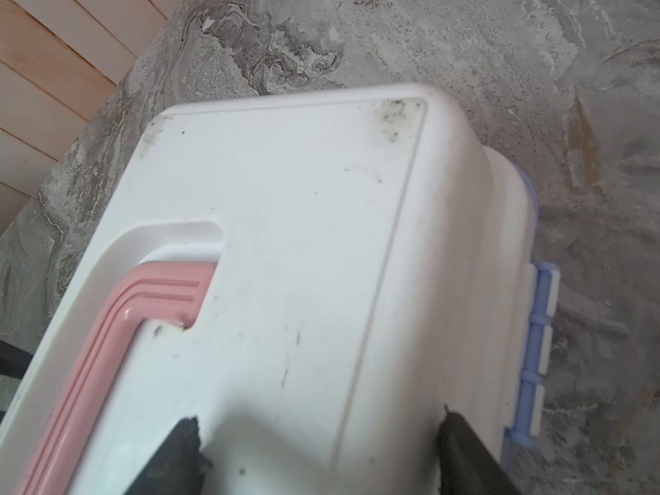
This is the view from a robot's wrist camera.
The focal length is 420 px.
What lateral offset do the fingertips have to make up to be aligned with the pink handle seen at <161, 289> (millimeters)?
left by 45
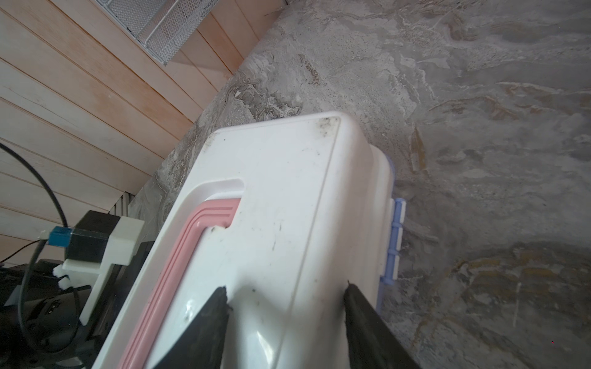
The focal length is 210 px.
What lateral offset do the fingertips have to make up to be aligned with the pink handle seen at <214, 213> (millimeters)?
left by 42
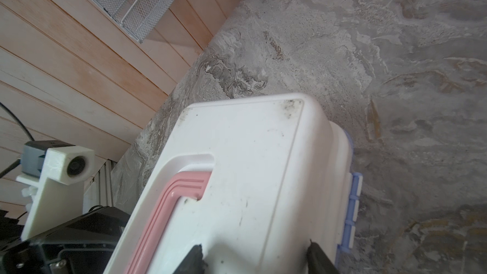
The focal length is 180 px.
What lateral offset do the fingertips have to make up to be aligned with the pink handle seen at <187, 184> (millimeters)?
left by 44
